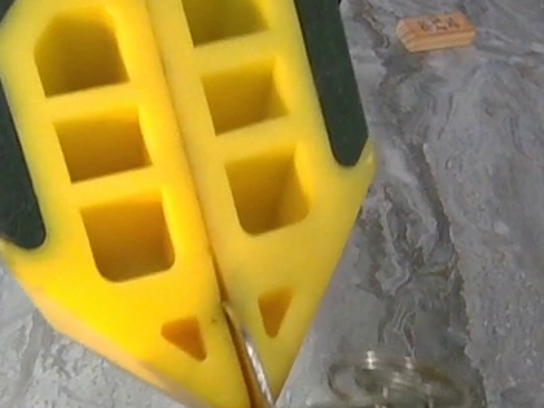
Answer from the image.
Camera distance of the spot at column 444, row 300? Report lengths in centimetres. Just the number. 36.7
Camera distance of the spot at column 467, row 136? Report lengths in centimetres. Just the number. 47.2
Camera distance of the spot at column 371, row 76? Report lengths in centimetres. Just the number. 50.8
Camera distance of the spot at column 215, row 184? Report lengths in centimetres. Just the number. 7.7
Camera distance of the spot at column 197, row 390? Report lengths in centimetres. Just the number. 7.5
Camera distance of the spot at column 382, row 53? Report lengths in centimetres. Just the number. 53.2
